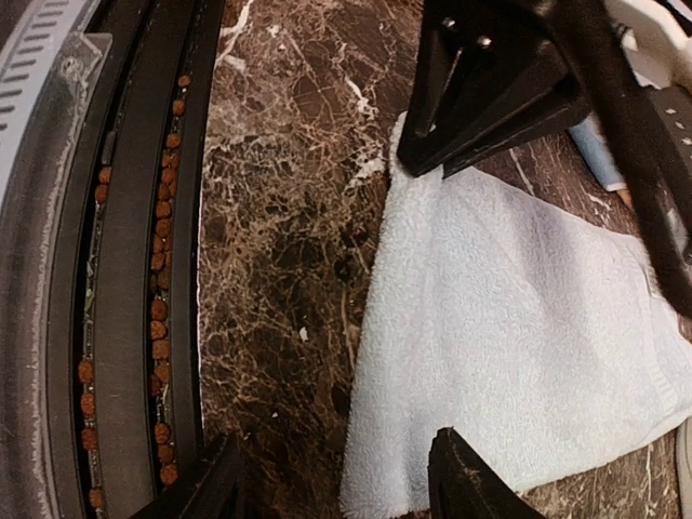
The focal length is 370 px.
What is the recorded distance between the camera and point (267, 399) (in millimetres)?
132

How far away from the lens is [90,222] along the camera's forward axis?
0.418 ft

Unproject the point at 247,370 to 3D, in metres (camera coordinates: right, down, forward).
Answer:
(-0.033, 0.041, 0.132)

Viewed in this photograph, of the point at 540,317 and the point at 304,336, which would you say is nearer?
the point at 304,336

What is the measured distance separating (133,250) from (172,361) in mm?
46

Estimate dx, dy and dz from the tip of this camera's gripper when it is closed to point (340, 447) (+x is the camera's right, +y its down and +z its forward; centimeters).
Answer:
(0.1, 2.2, 4.1)

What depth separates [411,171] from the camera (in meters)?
0.149

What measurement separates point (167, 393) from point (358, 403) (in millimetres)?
70

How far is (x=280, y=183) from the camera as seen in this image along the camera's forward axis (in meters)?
0.162

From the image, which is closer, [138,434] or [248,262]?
[138,434]

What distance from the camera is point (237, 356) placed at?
13.3 cm

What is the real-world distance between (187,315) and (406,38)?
0.240m

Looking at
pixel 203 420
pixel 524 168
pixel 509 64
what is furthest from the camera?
pixel 524 168

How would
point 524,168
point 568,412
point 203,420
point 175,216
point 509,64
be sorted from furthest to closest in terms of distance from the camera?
1. point 524,168
2. point 568,412
3. point 175,216
4. point 203,420
5. point 509,64

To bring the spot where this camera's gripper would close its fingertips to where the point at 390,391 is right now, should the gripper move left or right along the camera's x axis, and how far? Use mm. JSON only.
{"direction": "right", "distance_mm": 19}

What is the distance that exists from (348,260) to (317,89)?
99 mm

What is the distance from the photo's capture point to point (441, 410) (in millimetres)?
143

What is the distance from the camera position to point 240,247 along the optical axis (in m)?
0.147

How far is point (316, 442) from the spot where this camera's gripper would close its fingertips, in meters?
0.044

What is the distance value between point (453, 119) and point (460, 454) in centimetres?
11.2

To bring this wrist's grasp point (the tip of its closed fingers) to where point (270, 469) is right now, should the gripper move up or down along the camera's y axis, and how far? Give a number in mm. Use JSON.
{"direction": "down", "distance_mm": 27}

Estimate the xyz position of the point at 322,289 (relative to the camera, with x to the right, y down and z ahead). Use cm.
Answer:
(-0.5, 1.2, 15.3)

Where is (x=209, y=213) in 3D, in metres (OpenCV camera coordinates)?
(-0.052, -0.019, 0.146)

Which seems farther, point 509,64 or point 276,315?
point 276,315

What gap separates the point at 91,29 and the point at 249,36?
0.094 meters

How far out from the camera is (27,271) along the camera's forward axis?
0.353 ft

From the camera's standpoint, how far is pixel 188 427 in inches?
4.63
